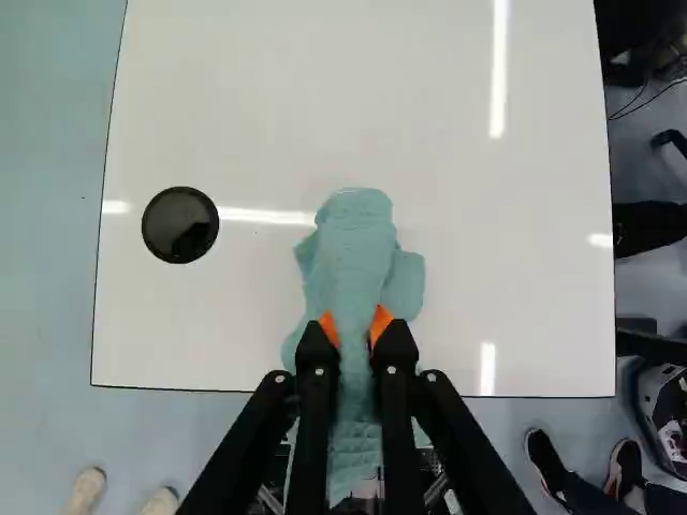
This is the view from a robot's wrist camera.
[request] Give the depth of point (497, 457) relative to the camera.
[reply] approximately 9 cm
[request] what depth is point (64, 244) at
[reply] approximately 101 cm
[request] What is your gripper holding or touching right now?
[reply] A teal cloth
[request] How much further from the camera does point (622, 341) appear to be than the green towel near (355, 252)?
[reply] approximately 64 cm
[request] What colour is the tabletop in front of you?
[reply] White
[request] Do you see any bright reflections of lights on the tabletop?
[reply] Yes, several bright streaks
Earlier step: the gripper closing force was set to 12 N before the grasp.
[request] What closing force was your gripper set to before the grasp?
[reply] 12 N
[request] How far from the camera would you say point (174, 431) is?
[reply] approximately 99 cm
